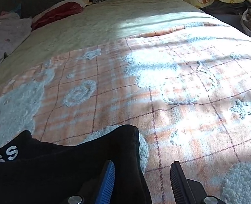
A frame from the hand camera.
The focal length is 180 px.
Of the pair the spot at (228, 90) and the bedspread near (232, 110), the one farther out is the spot at (228, 90).
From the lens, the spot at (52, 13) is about 1240mm away.
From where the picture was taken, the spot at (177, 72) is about 282mm away.
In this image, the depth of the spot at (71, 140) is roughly 219mm.
